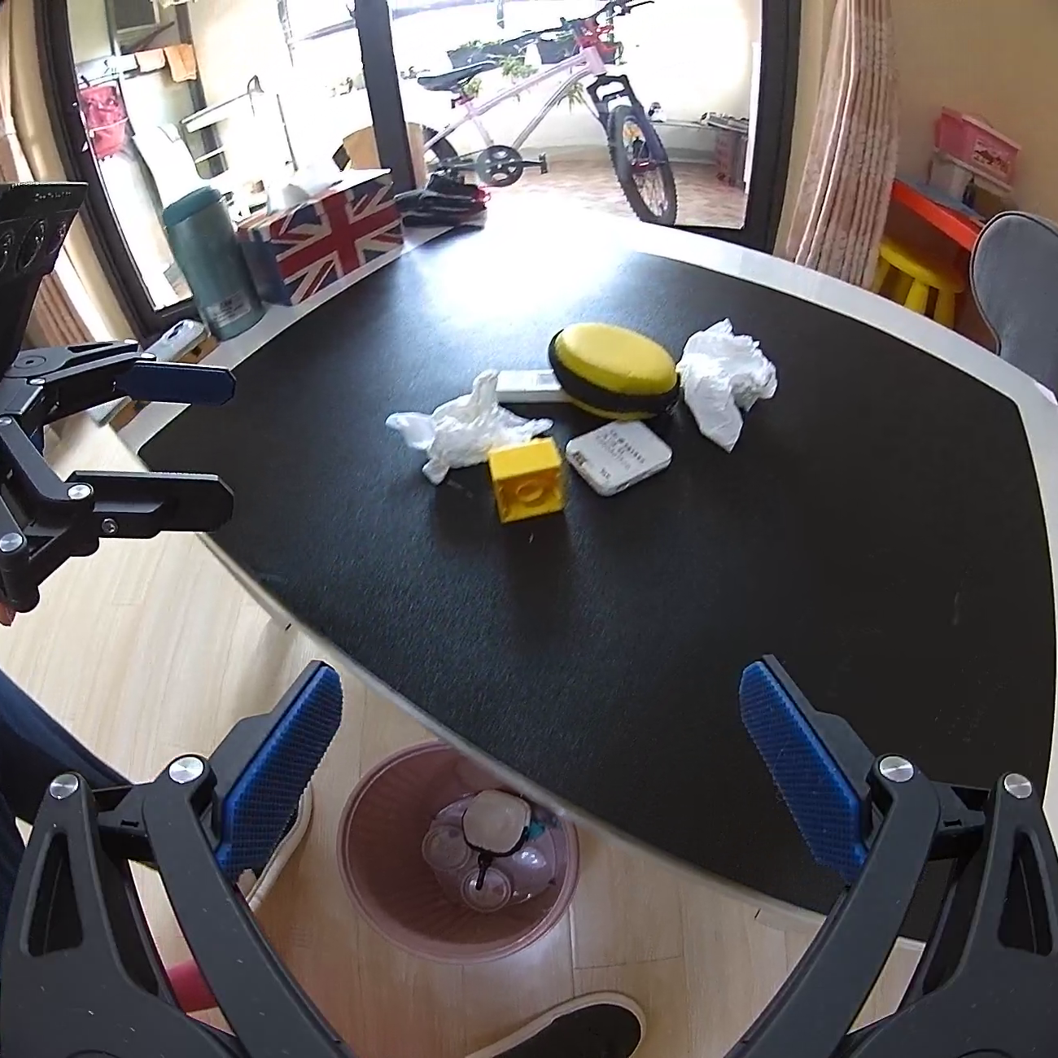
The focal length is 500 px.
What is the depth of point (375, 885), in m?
0.356
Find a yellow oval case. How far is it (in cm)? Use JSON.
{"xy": [616, 367], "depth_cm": 25.2}
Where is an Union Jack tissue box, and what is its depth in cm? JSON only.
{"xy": [335, 237], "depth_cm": 42.2}
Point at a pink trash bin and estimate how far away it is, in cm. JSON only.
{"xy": [384, 880], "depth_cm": 37.7}
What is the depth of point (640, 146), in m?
1.289
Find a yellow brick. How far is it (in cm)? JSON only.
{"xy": [528, 481], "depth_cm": 22.8}
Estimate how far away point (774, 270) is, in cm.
41.5
